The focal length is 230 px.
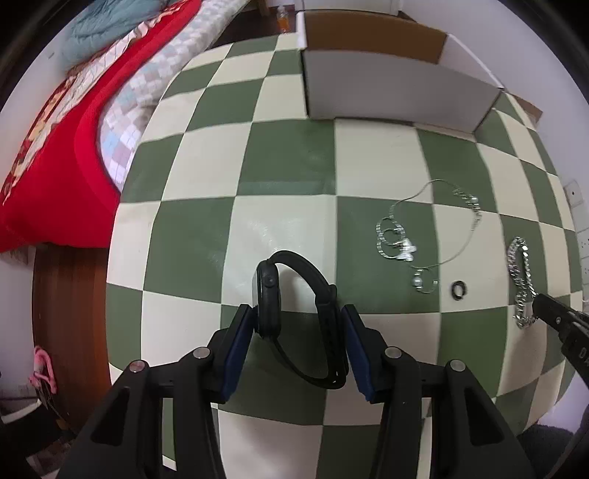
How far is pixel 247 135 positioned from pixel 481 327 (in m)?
0.248

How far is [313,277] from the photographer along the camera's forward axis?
0.117 metres

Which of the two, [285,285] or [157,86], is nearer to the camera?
[285,285]

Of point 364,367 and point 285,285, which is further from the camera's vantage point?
point 285,285

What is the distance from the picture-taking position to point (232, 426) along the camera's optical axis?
12.2cm

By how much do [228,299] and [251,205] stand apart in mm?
69

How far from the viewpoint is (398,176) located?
0.154 meters

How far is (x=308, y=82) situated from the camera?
0.138 meters

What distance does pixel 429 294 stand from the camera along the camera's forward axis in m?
0.131

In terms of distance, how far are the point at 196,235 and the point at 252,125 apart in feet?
0.362

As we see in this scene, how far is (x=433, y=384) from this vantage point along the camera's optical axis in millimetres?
59

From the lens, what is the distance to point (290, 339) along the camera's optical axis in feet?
0.441

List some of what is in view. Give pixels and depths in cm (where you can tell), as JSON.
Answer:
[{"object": "butterfly pendant", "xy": [405, 251], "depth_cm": 14.0}, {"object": "black smartwatch", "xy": [266, 295], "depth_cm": 10.1}, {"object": "small black ring", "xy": [458, 289]}, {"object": "pearl ring", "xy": [420, 282]}, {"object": "open white cardboard box", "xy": [390, 88], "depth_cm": 13.4}]

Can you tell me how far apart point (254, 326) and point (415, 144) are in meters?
0.186

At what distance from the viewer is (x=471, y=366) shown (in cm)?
11.3

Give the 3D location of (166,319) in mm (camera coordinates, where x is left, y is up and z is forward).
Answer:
(98, -53, 145)

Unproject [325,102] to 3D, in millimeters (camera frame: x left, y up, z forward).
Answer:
(-24, 123, 158)

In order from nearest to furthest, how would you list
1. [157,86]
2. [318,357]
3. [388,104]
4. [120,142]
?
1. [318,357]
2. [388,104]
3. [120,142]
4. [157,86]
